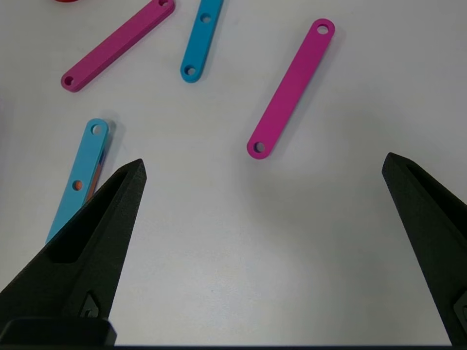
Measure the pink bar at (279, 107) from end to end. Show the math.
Physical size ≈ 13.0 cm
Edge pixels: (253, 157), (328, 20)
Size in pixels = √((328 − 253)² + (157 − 20)²) = 156 px
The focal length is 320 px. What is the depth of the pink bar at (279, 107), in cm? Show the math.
Depth = focal length × physical size ÷ size in pixels = 320 × 13.0 ÷ 156 = 26.7 cm
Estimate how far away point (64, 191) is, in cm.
26.6
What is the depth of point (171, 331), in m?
0.250
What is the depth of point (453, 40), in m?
0.258
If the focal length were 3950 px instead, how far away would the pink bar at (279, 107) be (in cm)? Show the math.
Depth = focal length × physical size ÷ size in pixels = 3950 × 13.0 ÷ 156 = 329.2 cm
